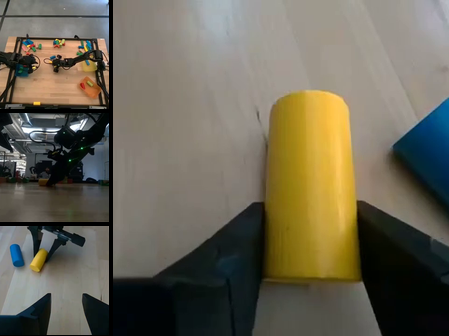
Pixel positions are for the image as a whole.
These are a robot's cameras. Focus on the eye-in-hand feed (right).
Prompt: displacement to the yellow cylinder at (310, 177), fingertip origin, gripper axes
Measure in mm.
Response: The move is 0 mm to the right, 20 mm up and 12 mm back.

